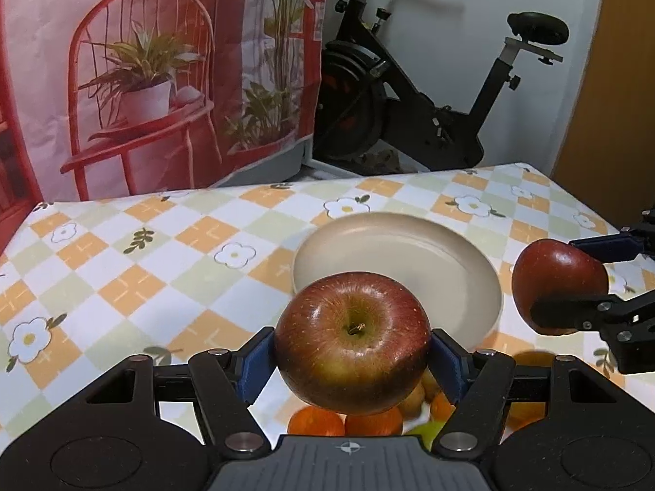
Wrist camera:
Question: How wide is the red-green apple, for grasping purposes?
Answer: 5.8 centimeters

